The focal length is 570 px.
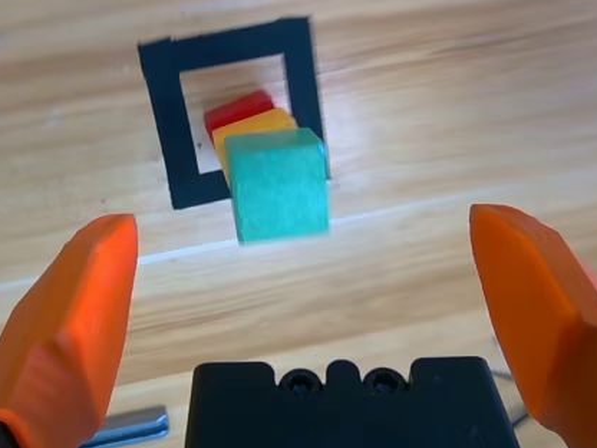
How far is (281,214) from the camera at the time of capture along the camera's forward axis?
0.791ft

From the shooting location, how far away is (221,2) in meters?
0.319

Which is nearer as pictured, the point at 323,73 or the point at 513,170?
the point at 323,73

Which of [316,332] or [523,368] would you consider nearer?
[523,368]

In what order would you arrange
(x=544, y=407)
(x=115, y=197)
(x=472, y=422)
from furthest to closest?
(x=115, y=197) → (x=544, y=407) → (x=472, y=422)

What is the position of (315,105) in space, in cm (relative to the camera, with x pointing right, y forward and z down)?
(1.0, 34.9, -7.4)

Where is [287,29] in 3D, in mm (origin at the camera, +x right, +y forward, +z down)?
(-6, 331, -116)

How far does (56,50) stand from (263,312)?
0.211 m

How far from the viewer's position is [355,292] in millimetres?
398

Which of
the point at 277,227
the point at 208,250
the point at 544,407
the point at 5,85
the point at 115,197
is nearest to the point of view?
the point at 544,407

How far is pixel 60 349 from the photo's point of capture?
0.305 ft

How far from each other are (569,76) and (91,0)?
0.990 ft

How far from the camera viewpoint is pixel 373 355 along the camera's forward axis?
418 millimetres

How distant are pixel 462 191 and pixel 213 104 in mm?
177

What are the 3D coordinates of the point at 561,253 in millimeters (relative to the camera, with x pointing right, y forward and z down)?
(51, 113, 6)

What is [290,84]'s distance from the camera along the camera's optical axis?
0.342 metres

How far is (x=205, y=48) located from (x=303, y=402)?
0.938 feet

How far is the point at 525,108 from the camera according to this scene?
1.227 ft

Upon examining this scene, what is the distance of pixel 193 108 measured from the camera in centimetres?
33.7

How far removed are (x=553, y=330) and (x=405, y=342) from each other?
323 millimetres

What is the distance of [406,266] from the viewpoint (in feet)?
1.307

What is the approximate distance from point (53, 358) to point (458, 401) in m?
0.064

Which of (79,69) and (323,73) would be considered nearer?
(79,69)
